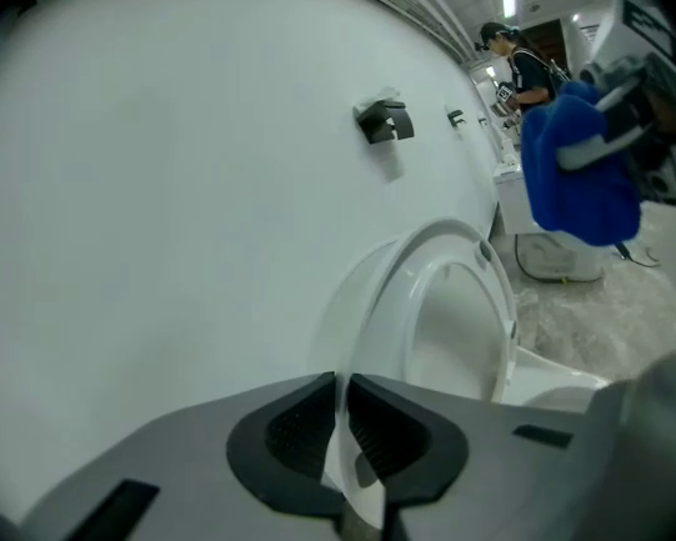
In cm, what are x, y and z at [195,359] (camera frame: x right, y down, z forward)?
(-26.2, 15.9, 27.7)

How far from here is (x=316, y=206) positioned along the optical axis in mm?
431

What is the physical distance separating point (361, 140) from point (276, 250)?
43.6 centimetres

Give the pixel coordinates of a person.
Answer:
(516, 70)

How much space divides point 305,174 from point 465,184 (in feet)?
3.642

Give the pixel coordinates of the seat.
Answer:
(440, 299)

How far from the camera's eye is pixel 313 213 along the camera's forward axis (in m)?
0.425

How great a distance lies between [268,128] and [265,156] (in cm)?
7.9

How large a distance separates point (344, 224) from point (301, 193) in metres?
0.130

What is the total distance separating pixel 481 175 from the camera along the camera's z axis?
50.32 inches

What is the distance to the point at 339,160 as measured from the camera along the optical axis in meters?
0.471

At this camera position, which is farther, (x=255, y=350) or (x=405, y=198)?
(x=405, y=198)

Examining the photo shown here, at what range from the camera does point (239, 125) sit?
0.325 m

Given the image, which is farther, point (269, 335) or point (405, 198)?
point (405, 198)

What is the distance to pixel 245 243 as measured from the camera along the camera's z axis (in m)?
0.341

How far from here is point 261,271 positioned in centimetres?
35.8

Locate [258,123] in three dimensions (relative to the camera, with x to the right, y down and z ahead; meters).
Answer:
(-0.178, -0.332, 0.348)

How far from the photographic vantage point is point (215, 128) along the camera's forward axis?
0.975 ft

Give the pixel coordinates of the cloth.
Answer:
(577, 169)

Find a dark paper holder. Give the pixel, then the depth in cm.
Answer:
(384,120), 47.8 cm
